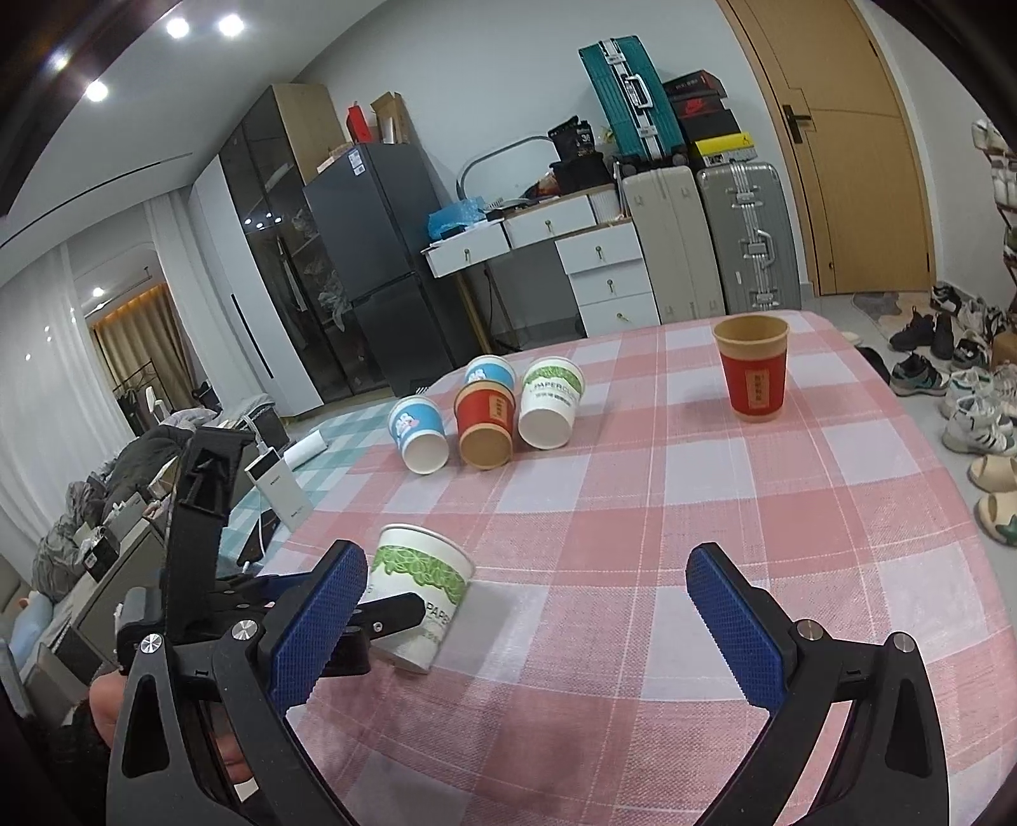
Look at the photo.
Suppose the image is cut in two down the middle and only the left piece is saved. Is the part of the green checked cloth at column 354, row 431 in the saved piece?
Yes.

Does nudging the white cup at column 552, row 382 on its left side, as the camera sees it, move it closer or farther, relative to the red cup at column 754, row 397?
Closer.

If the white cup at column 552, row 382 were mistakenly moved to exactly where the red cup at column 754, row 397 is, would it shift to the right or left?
Right.

